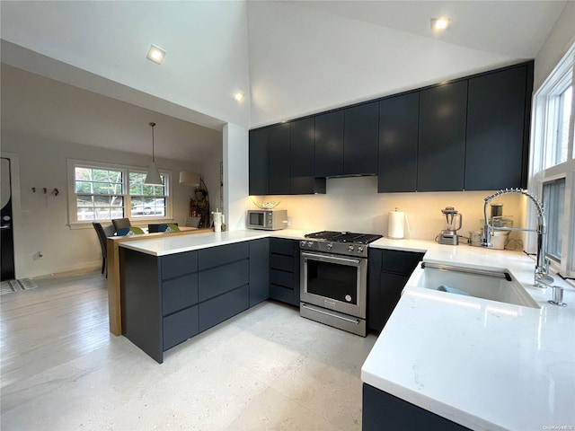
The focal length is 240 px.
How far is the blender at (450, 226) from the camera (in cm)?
238.9
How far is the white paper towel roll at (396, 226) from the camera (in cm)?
264.8
